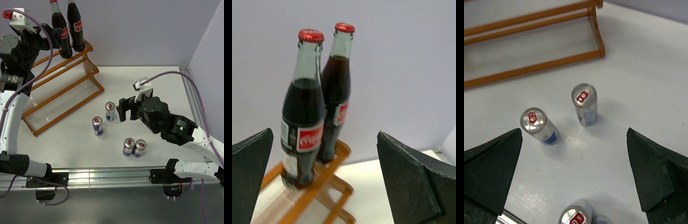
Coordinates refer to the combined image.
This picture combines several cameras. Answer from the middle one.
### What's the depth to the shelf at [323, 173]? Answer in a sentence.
The estimated depth of the shelf at [323, 173] from the camera is 15.0 inches.

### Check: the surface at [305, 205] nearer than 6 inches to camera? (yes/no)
No.

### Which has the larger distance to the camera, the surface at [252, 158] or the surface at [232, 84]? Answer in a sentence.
Comparing the surface at [252, 158] with the surface at [232, 84], the object at greater depth is the surface at [232, 84].

